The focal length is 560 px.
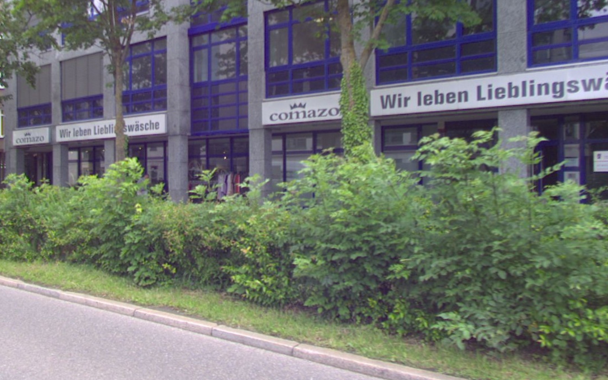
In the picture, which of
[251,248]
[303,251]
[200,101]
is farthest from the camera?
[200,101]

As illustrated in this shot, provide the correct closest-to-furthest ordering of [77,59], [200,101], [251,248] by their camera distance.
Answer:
[251,248] → [200,101] → [77,59]

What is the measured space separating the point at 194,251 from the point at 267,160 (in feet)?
37.0

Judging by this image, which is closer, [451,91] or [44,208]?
[44,208]

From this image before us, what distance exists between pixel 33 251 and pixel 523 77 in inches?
450

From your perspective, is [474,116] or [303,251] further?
[474,116]

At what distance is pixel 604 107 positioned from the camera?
14988 millimetres

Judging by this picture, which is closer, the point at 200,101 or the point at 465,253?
the point at 465,253

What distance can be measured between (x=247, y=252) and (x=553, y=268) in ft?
9.67

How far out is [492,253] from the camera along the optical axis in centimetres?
494

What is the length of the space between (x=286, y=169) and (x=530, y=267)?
1616 cm

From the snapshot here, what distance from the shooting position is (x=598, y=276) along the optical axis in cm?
453

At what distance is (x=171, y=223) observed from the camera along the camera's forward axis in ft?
22.8

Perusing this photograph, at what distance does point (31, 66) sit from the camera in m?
21.4

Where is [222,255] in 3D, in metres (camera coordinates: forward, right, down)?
(7.00, -1.03, 0.80)

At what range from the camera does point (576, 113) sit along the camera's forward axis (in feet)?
53.0

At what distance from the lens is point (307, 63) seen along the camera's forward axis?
1725cm

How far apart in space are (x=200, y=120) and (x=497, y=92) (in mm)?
10150

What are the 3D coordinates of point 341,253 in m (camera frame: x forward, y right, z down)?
(5.70, 0.35, 0.61)

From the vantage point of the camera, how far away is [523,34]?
46.5ft

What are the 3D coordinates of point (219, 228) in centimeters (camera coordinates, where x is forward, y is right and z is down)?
(675, -104, 46)

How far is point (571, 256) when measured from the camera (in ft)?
15.5

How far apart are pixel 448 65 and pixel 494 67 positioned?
1134 millimetres
